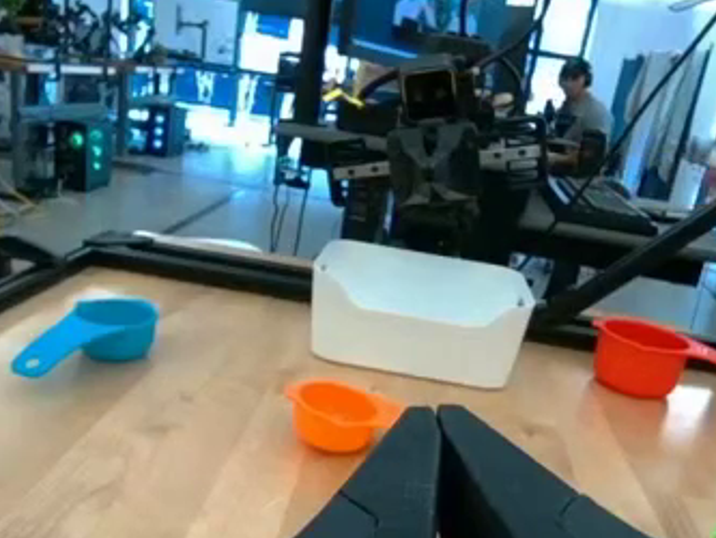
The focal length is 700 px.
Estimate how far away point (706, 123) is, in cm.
491.6
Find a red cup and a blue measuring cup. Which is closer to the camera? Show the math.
Red cup: at (646, 351), depth: about 63.0 cm
Blue measuring cup: at (104, 328), depth: about 53.5 cm
Depths: 53.5 < 63.0
Answer: blue measuring cup
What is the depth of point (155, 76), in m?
4.938
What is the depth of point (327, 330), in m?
0.610
